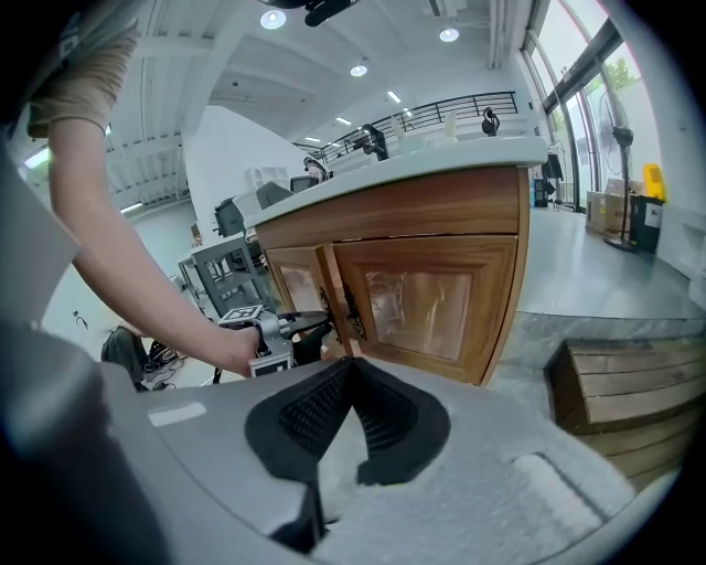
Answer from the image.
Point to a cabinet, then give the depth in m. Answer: 430,298, 0.244 m
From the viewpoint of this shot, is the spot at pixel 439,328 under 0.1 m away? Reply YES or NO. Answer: NO.
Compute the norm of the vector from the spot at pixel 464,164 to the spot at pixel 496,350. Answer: Around 0.269 m.
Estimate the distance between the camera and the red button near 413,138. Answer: This photo doesn't show any red button.
